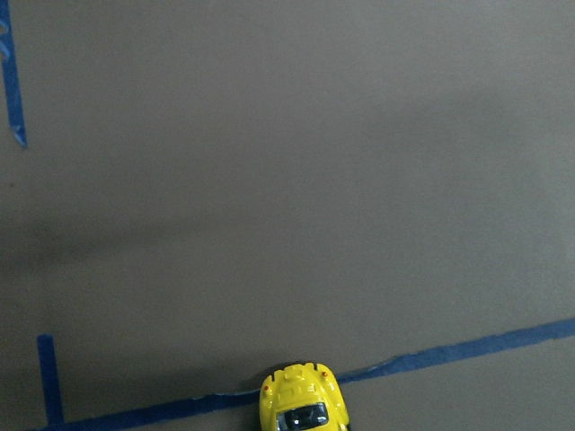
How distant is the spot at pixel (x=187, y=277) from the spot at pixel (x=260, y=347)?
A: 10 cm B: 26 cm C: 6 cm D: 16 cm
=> C: 6 cm
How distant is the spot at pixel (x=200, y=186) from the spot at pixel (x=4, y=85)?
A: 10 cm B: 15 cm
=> B: 15 cm
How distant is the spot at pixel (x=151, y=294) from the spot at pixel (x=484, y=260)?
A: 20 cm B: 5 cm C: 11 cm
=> A: 20 cm
